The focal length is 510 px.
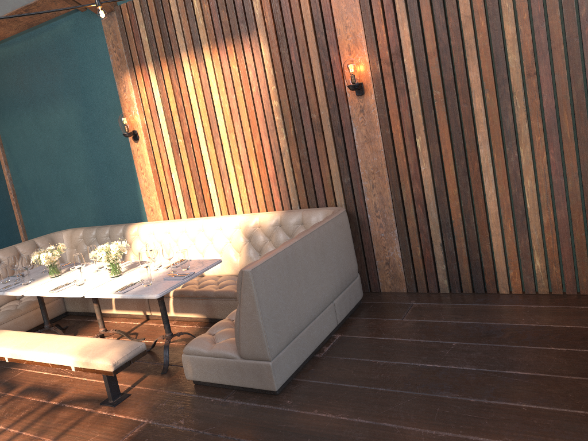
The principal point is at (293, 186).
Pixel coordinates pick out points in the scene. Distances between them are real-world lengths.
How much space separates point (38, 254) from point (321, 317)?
277 cm

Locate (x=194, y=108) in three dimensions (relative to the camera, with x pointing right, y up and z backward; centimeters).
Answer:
(-103, 80, -525)

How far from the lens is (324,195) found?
4.75 metres

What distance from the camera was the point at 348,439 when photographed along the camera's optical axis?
2688mm

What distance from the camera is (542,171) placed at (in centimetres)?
380

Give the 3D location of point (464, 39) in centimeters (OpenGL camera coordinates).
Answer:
(130, 111, -387)

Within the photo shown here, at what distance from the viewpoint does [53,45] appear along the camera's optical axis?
6.18 meters

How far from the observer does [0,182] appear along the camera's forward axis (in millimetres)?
7089

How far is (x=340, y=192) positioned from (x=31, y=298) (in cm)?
363

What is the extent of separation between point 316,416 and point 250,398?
53 centimetres

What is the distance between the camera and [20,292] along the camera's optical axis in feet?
14.5

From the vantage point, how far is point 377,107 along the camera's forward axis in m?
4.31

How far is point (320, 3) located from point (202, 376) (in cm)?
314

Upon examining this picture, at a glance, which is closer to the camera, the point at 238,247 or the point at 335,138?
the point at 335,138

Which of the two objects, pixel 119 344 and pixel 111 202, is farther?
pixel 111 202

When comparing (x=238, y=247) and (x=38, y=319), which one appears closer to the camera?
(x=238, y=247)

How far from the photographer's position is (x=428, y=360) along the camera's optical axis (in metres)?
3.33

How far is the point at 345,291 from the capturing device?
13.7 ft

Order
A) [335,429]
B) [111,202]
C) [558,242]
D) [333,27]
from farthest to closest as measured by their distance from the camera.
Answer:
[111,202]
[333,27]
[558,242]
[335,429]

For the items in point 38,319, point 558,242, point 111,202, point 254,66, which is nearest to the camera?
point 558,242

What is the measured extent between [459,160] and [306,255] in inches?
57.8

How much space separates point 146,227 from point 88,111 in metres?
1.65

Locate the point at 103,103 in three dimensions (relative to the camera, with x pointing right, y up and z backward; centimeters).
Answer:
(-224, 98, -597)
